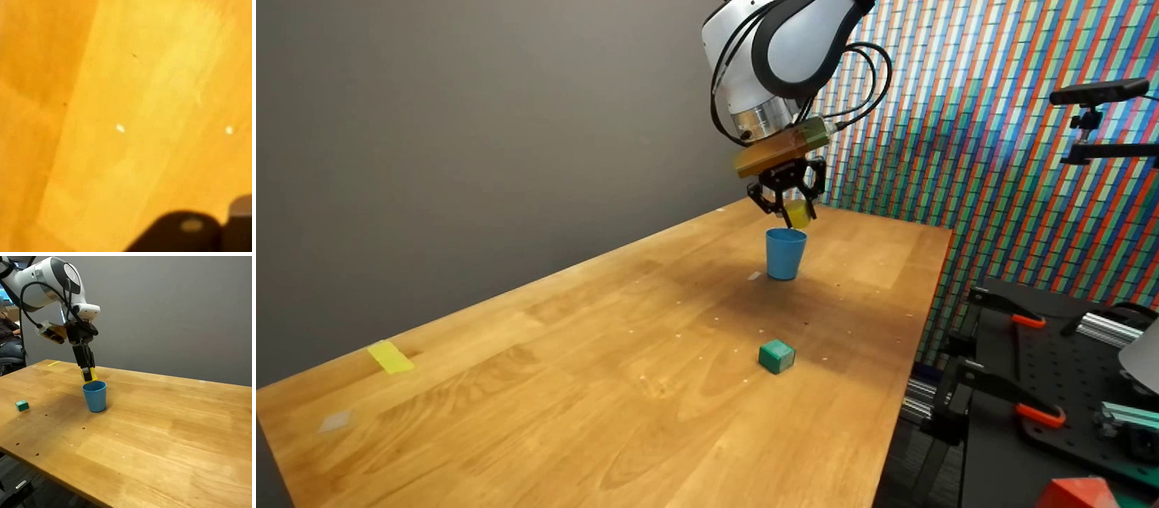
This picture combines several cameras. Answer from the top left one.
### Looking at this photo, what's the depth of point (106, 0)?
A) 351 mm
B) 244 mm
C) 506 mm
A

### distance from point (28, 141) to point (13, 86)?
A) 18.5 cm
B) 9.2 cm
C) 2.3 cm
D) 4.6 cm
D

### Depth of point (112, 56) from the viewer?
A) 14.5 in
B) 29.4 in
A

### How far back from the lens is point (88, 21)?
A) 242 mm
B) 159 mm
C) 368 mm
C

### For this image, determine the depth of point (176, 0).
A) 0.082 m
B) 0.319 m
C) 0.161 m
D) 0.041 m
B

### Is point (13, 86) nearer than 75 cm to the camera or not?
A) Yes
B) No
A

